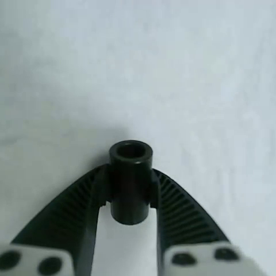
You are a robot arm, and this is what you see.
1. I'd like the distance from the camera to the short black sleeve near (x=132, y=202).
117 millimeters
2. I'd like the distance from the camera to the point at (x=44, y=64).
119 millimeters
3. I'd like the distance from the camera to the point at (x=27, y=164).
123 millimeters
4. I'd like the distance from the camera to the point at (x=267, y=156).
127 millimeters
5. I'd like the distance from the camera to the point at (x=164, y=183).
114 millimeters
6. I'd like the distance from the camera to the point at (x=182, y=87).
122 millimeters
